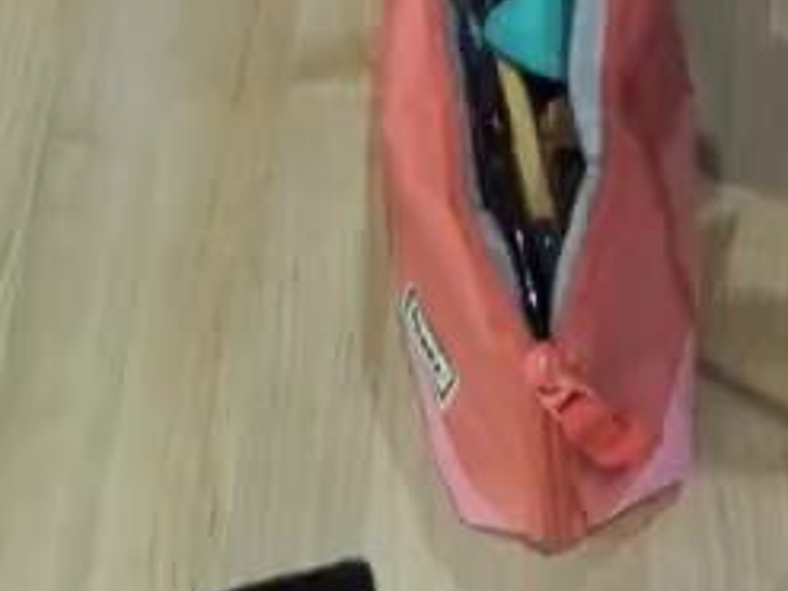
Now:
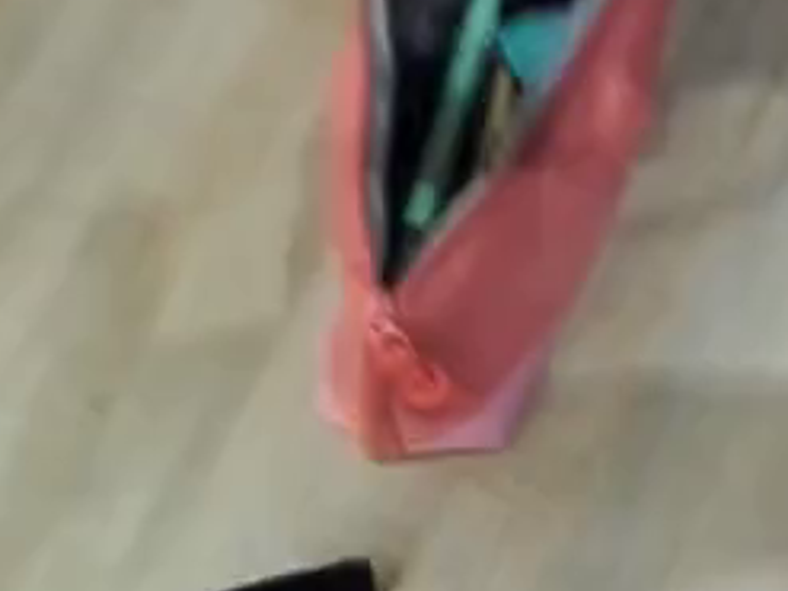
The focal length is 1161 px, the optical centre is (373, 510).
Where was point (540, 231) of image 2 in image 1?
[666, 205]
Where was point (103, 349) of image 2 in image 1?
[168, 546]
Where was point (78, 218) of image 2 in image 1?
[77, 410]
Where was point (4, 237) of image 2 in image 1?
out of view
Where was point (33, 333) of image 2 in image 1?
[77, 560]
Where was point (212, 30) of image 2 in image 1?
[147, 151]
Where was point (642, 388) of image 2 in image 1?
out of view
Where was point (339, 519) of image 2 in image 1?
out of view
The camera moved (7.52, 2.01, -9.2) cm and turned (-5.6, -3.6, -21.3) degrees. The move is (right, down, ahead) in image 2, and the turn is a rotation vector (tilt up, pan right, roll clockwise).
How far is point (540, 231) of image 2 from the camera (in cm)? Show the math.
Match in image 1: (666, 205)
Lens distortion: small
Corrected for the turn = (666, 205) rotated by (5.6, 3.6, 21.3) degrees = (870, 224)
Parallax in x = 870 - 540 = 330 px
Pixels from centre = 870 - 373 = 497 px
Depth = (focal length × move right - pixels from centre × move ahead) / parallax = (1161 × 7.52 - 497 × (-9.2)) / 330 = (8730.72 - (-4572.4)) / 330 = 13303.12 / 330 = 40.3 cm
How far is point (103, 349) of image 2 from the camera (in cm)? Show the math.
Match in image 1: (168, 546)
Lens distortion: small
Corrected for the turn = (168, 546) rotated by (5.6, 3.6, 21.3) degrees = (262, 372)
Parallax in x = 262 - 103 = 159 px
Pixels from centre = 262 - 373 = -111 px
Depth = (focal length × move right - pixels from centre × move ahead) / parallax = (1161 × 7.52 - (-111) × (-9.2)) / 159 = (8730.72 - 1021.2) / 159 = 7709.52 / 159 = 48.5 cm
